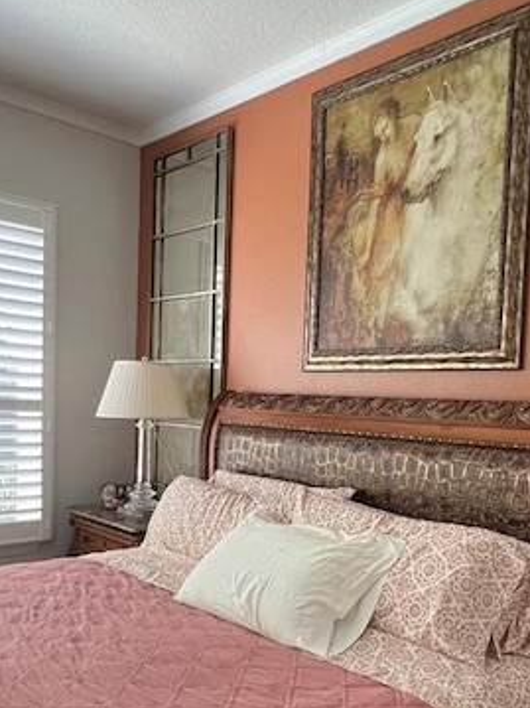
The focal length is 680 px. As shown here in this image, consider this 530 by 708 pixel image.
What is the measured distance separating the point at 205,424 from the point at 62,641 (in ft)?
5.30

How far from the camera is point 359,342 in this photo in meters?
2.82

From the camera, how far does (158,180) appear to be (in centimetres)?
408

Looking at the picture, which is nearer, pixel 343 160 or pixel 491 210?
pixel 491 210

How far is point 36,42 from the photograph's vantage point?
129 inches

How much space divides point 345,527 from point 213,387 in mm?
1455

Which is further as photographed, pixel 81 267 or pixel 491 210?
pixel 81 267

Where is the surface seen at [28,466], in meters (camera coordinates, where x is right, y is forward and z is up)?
(-1.26, 3.72, -0.64)

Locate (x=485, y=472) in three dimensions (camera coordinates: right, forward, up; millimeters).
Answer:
(720, 2140, -397)

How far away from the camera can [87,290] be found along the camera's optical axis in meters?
3.99

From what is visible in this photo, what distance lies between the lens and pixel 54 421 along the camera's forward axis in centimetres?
382

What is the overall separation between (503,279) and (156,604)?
1601 millimetres

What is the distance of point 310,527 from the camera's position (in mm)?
2248

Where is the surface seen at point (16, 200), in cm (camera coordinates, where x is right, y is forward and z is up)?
(-124, 372, 73)

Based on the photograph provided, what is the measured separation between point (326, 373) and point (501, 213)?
97cm

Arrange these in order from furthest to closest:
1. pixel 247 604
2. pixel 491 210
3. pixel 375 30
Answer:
pixel 375 30
pixel 491 210
pixel 247 604

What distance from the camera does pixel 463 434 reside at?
7.42ft

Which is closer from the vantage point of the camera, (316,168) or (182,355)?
(316,168)

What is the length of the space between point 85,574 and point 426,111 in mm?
2139

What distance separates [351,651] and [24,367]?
257 cm

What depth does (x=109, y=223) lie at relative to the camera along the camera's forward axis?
4.08 meters

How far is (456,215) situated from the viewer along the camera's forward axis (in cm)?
255

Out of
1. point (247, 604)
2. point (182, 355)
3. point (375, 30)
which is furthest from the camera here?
point (182, 355)
